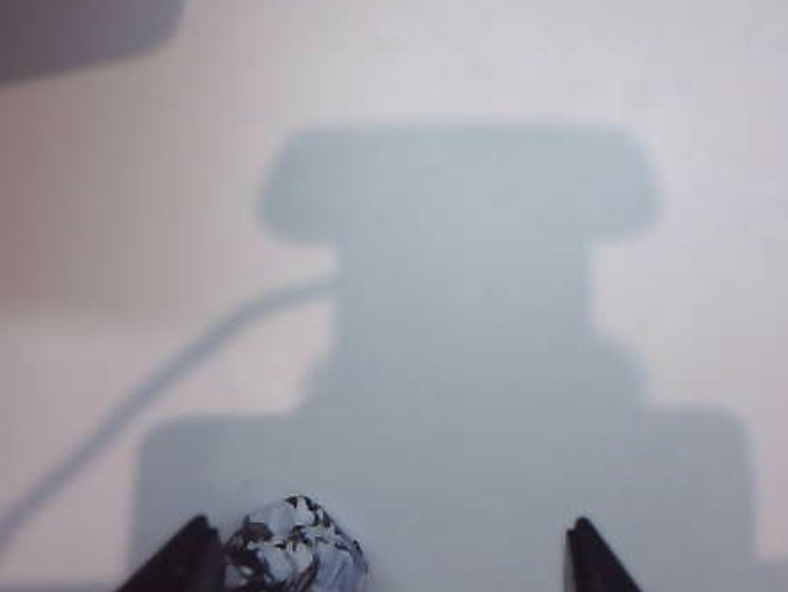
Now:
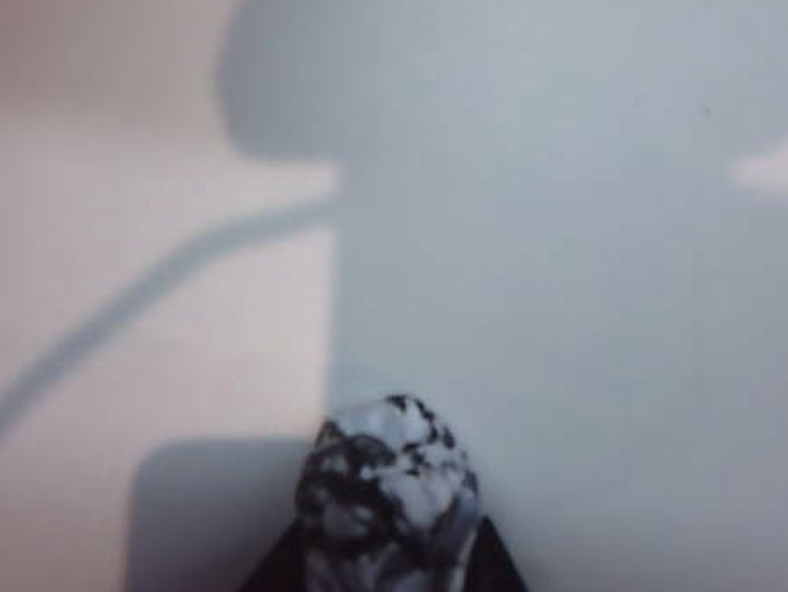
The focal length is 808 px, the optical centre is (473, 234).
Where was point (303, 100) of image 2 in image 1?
[228, 301]
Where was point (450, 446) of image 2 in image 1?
[327, 527]
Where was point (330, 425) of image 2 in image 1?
[248, 517]
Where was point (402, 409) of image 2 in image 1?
[294, 505]
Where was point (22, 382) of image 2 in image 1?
[29, 505]
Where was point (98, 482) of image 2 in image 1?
[82, 573]
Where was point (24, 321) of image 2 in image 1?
[31, 462]
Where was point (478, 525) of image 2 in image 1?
[345, 576]
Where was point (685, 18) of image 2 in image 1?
[474, 239]
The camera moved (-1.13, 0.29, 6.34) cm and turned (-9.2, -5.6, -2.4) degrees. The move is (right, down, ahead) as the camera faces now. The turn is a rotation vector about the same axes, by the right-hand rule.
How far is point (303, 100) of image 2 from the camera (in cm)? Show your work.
Same point in image 1: (228, 301)
Lens distortion: small
Without the rotation = (228, 301) rotated by (9.2, 5.6, 2.4) degrees = (312, 162)
Parallax in y = 162 - 100 = 62 px
Pixels from centre = 162 - 234 = -72 px
Depth = (focal length × move down - pixels from centre × move ahead) / parallax = (808 × 0.29 - (-72) × 6.34) / 62 = (234.32 - (-456.48)) / 62 = 690.8 / 62 = 11.1 cm
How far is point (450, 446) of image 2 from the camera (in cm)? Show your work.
Same point in image 1: (327, 527)
Lens distortion: small
Without the rotation = (327, 527) rotated by (9.2, 5.6, 2.4) degrees = (403, 380)
Parallax in y = 380 - 446 = -66 px
Pixels from centre = 380 - 234 = 146 px
Depth = (focal length × move down - pixels from centre × move ahead) / parallax = (808 × 0.29 - 146 × 6.34) / (-66) = (234.32 - 925.64) / (-66) = -691.32 / (-66) = 10.5 cm
